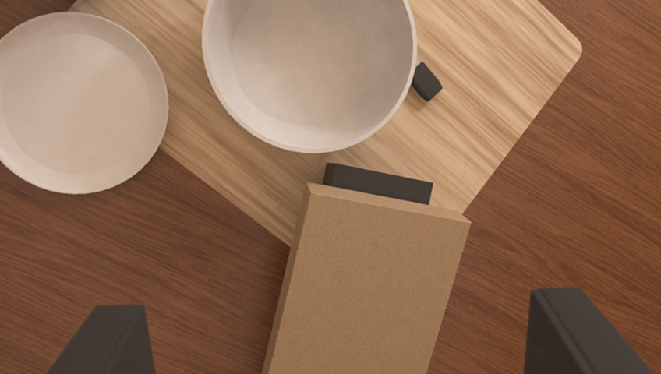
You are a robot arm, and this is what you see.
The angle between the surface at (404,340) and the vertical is 78°.
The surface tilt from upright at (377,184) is 90°.
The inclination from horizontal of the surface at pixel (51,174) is 22°.
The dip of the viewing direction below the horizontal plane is 78°.
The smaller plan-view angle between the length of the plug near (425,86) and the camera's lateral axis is 47°.
